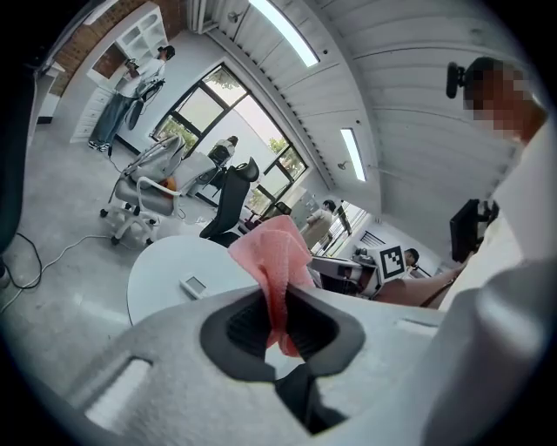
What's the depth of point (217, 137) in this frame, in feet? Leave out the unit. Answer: 8
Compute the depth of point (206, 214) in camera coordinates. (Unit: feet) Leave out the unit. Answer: 8
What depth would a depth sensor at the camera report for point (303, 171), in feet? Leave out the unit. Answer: 13
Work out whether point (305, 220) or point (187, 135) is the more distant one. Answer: point (305, 220)
